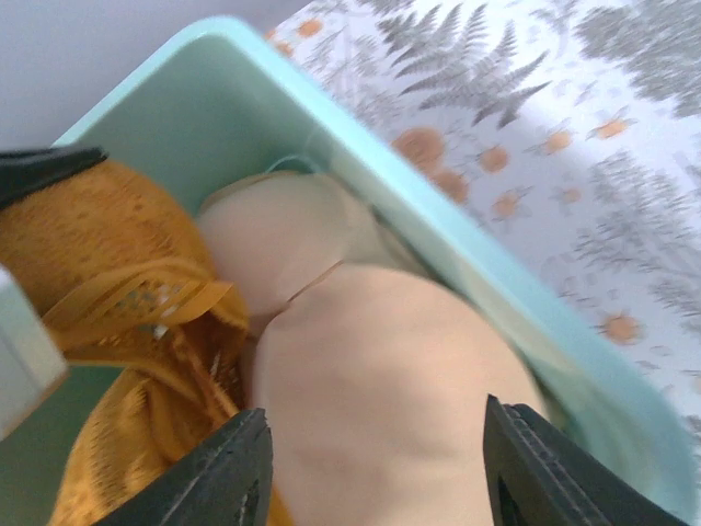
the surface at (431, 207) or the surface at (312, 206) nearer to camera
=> The surface at (431, 207).
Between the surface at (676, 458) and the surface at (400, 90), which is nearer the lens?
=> The surface at (676, 458).
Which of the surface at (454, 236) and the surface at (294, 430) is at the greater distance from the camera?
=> The surface at (294, 430).
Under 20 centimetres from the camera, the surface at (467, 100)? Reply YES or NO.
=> NO.
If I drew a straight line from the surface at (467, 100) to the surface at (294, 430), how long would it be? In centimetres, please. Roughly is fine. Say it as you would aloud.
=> Twenty-seven centimetres.
